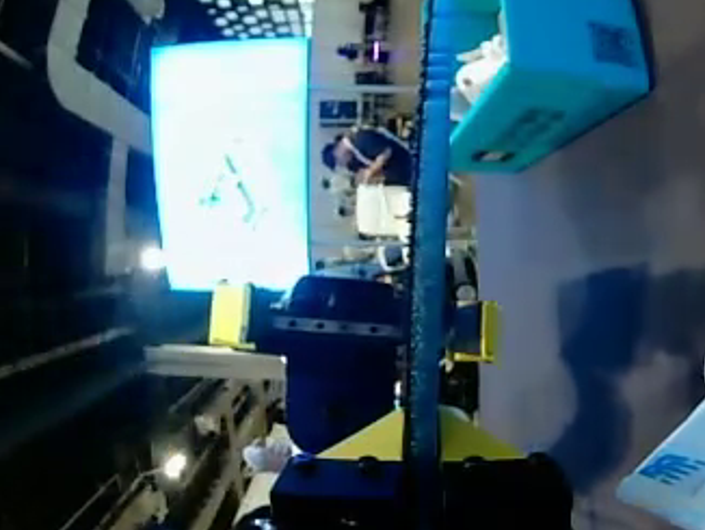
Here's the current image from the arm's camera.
What distance is there between pixel [476, 24] and pixel [89, 375]?
a) 3.34 meters b) 11.24 meters c) 6.13 meters
c

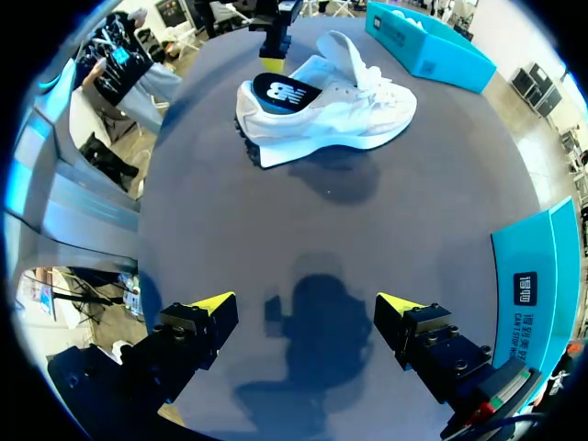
What distance is there between the black insole at [287, 92] and the shoe at [349, 110]?
a) 0.08 meters b) 0.13 meters
a

